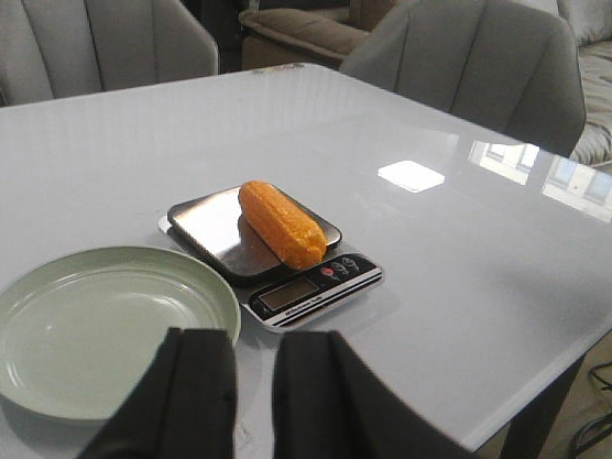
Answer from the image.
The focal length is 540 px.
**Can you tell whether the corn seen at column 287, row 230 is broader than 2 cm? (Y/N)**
Y.

